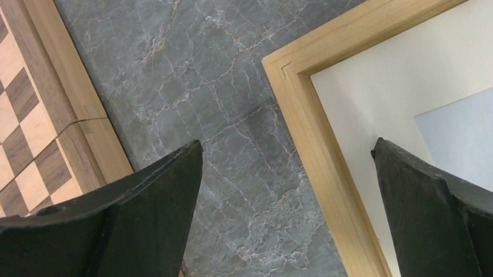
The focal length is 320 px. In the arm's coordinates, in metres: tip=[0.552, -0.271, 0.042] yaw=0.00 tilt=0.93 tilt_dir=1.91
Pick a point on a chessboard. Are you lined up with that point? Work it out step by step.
Chessboard: at (49, 155)
Spot straight below the gripper: (297, 146)
Gap right in the picture ≈ -0.182 m
Gap up in the picture ≈ -0.015 m
Picture right, in the arm's axes = (cos(yaw), sin(yaw)) = (cos(0.00), sin(0.00)) = (1.000, 0.000)
Picture up, in the arm's axes = (-sin(yaw), cos(yaw)) = (0.000, 1.000)
Move = gap right × picture right + gap up × picture up = -0.182 × (1.000, 0.000) + (-0.015) × (0.000, 1.000) = (-0.182, -0.015) m
Target = tip + move = (0.552, -0.271) + (-0.182, -0.015) = (0.370, -0.286) m
Distance to move = √((-0.182)² + (-0.015)²) = 0.183 m
Lined up (within 0.02 m)? 0.183 ≥ 0.02, so no
